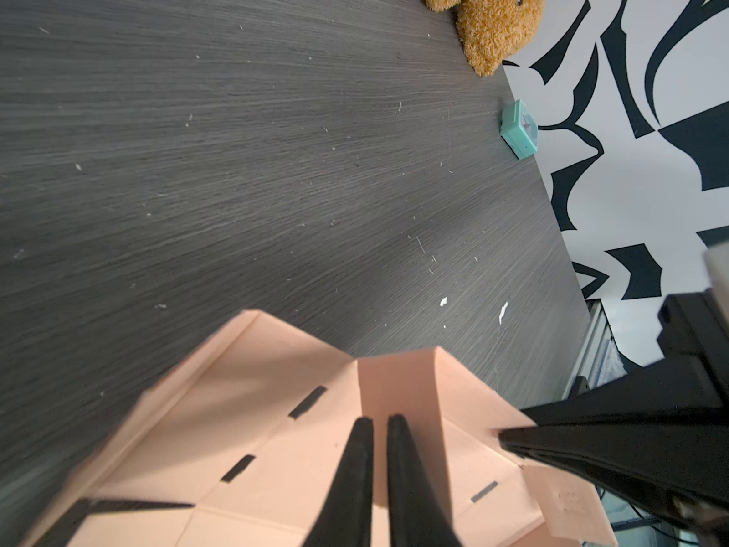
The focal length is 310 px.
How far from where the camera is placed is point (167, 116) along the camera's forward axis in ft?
0.57

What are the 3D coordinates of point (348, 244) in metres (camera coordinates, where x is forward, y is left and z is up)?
(0.237, 0.012, 0.022)

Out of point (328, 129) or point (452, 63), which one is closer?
point (328, 129)

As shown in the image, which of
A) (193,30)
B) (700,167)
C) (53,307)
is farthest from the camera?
(700,167)

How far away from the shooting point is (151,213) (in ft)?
0.53

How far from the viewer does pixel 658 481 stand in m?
0.10

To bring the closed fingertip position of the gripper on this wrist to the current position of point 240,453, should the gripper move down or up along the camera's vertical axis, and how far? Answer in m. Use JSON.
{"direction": "down", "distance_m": 0.022}

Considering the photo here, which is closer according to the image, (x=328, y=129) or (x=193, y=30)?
(x=193, y=30)

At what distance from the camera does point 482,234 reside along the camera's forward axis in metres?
0.36

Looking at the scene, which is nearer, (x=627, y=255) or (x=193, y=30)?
(x=193, y=30)

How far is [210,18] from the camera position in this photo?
0.20m

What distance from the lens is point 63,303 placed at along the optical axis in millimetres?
138

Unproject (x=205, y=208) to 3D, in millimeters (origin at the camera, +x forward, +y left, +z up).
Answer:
(178, 90, 35)

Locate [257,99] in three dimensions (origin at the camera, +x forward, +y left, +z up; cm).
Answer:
(20.9, 7.3, 11.2)

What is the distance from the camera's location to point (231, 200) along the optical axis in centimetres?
18.7

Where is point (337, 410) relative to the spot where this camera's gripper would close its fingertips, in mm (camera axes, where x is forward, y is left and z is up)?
(39, 15, -8)

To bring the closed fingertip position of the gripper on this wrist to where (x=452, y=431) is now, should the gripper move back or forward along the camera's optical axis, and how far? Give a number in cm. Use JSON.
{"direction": "forward", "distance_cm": 4.7}

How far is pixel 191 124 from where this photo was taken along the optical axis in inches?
7.12

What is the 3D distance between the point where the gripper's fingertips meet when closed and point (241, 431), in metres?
0.06

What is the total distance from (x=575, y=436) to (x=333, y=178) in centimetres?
20.6

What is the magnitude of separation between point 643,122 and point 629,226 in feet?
0.53

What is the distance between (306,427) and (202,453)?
0.132 ft

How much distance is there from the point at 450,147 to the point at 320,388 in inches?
12.46

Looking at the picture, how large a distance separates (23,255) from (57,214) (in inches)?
0.78

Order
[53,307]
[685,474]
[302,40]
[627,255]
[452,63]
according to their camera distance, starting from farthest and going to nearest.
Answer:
[627,255], [452,63], [302,40], [53,307], [685,474]

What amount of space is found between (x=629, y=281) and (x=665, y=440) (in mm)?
592

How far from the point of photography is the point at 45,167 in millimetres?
141
